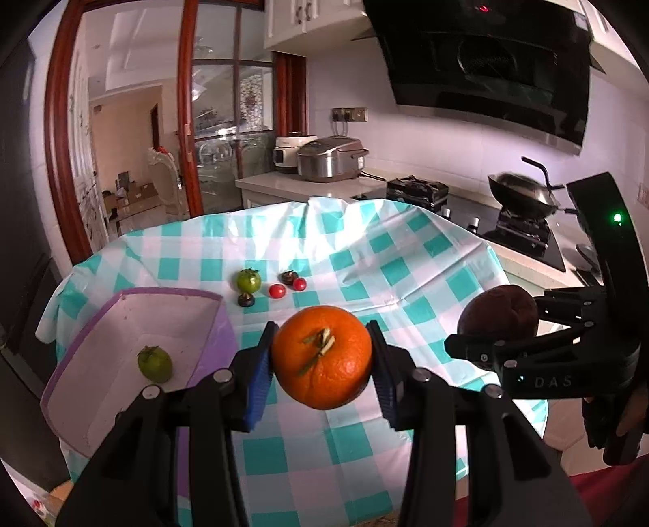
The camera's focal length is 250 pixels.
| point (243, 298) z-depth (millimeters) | 525 |
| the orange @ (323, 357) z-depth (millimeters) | 82 |
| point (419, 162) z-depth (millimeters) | 1159 |
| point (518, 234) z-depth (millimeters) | 657 |
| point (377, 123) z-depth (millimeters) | 1213 |
